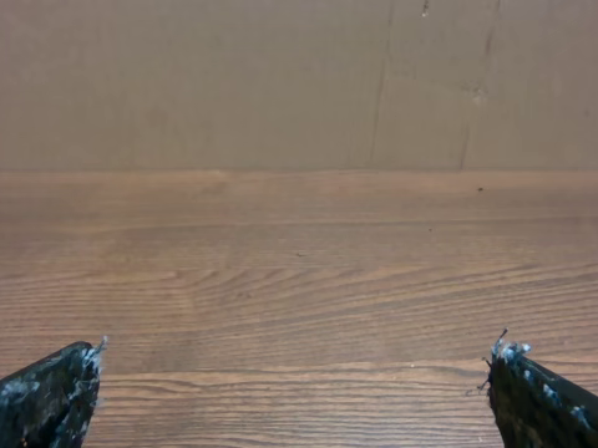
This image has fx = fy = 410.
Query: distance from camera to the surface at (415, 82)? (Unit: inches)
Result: About 22.7 in.
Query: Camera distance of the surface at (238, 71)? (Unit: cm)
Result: The surface at (238, 71) sits about 55.4 cm away.
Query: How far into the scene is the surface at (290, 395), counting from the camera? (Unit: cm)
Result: I'd estimate 28.4 cm.
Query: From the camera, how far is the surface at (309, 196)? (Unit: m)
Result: Looks like 0.549 m.
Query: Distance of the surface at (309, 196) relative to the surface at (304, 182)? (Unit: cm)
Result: ~4.6 cm
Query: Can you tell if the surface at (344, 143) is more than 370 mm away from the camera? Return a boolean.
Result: True
